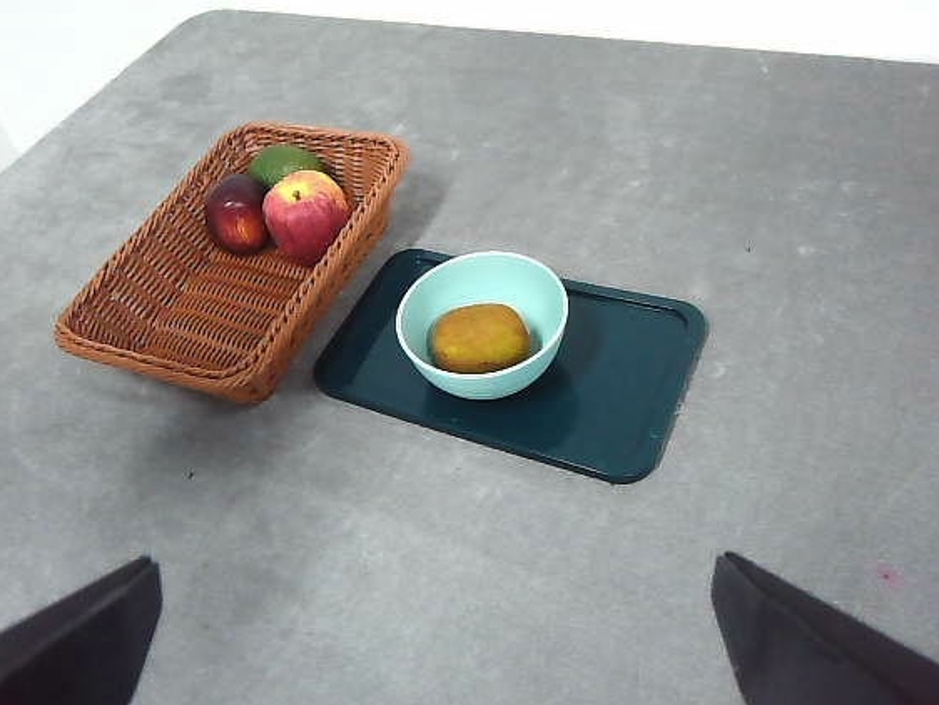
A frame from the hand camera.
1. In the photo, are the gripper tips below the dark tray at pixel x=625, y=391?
Yes.
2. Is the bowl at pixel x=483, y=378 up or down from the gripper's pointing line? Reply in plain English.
To aim directly at the bowl at pixel x=483, y=378, the end effector must shift, in its own frame, down.
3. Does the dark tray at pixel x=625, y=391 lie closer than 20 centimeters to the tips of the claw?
no
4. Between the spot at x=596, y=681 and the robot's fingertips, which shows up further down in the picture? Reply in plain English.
In the picture, the spot at x=596, y=681 appears further down.
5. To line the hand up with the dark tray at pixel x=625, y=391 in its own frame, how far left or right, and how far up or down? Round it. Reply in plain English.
Move the gripper 13 centimeters to the right and 11 centimeters down.
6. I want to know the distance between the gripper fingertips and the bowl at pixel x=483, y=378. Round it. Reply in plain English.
Estimated at 37 centimeters.
